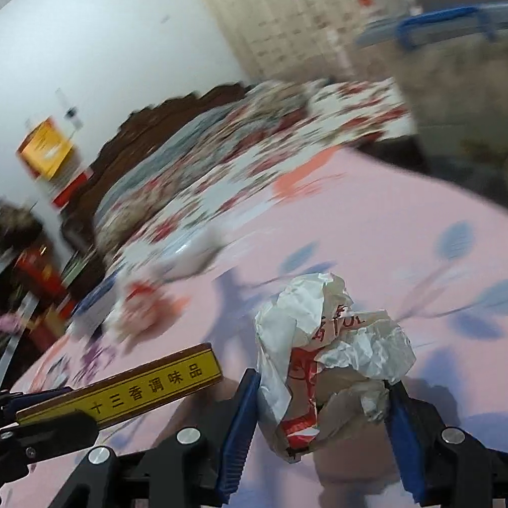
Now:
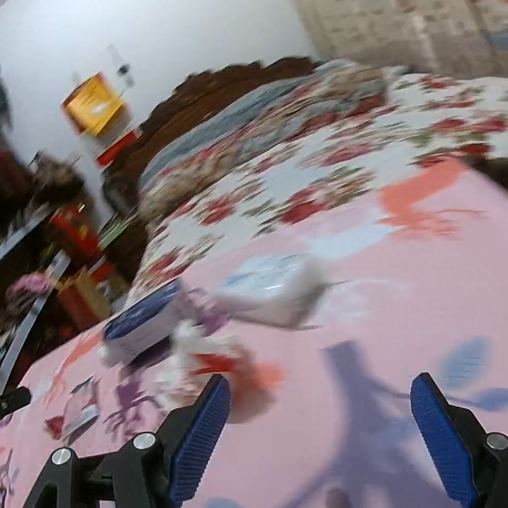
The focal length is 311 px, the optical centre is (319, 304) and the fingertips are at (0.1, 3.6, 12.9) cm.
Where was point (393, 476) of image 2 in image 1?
[242, 329]
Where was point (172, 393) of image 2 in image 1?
[115, 325]
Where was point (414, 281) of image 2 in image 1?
[281, 225]
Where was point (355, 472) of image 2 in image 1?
[220, 334]
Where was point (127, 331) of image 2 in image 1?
[89, 305]
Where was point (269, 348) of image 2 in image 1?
[182, 289]
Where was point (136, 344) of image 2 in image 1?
[96, 316]
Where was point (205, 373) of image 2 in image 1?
[133, 296]
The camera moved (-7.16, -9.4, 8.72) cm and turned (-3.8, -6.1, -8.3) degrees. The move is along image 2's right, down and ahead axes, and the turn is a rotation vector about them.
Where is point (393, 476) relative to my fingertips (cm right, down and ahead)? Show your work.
Match in image 1: (242, 329)
Lens distortion: too large to triangulate
Depth ~ 14.3 cm
Right of the camera ~ 3.9 cm
Down from the camera ~ 9.1 cm
Offset = (right, down, depth) - fingertips = (3.9, 9.1, 14.3) - (0.1, 3.6, 12.9) = (3.8, 5.5, 1.4) cm
Between the fingers? no
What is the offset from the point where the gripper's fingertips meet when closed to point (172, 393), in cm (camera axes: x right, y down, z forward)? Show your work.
Match in image 1: (115, 325)
Lens distortion: too large to triangulate
Depth ~ 20.9 cm
Right of the camera ~ -11.1 cm
Down from the camera ~ 6.7 cm
Offset = (right, down, depth) - fingertips = (-11.1, 6.7, 20.9) - (0.1, 3.6, 12.9) = (-11.2, 3.1, 8.0) cm
Between the fingers? no
